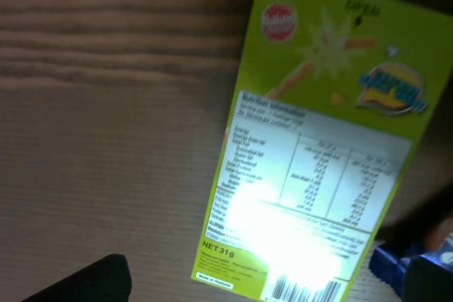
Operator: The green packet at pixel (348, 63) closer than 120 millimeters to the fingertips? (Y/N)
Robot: Y
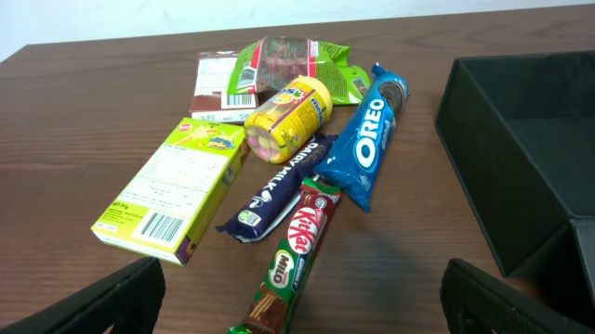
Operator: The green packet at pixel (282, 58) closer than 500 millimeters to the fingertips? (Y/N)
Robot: Y
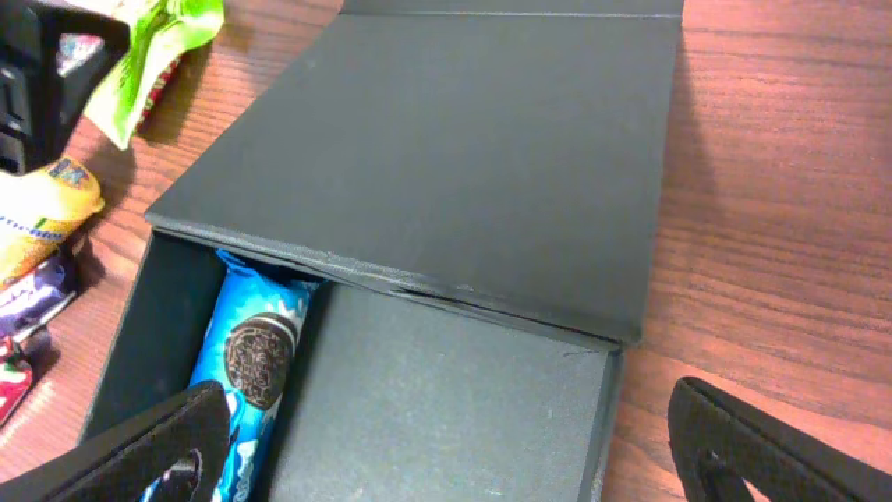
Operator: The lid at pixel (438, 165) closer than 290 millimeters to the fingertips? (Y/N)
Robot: Y
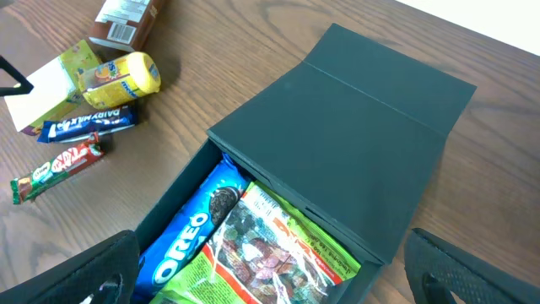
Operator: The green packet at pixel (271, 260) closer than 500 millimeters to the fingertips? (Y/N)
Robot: Y
